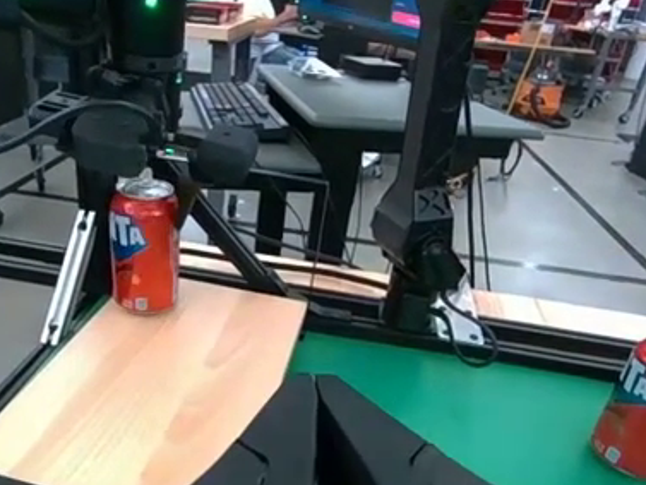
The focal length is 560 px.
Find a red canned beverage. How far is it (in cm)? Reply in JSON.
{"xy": [143, 204], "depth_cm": 49.1}
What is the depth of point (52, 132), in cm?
42.3
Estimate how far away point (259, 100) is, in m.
1.292
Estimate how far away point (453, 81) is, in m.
0.493
